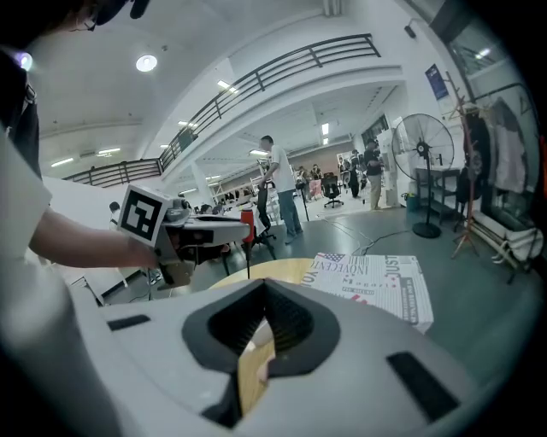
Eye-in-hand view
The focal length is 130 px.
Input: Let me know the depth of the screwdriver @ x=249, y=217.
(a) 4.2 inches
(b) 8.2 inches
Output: b
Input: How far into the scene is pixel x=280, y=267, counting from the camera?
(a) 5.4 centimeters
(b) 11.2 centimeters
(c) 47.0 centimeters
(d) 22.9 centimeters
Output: c
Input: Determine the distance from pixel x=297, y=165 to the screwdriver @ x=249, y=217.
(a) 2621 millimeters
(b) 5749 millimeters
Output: b
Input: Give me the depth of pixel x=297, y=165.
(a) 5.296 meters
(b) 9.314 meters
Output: a
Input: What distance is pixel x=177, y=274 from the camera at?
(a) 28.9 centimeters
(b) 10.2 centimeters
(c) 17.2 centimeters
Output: c
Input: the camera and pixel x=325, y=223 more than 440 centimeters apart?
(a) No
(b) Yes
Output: a
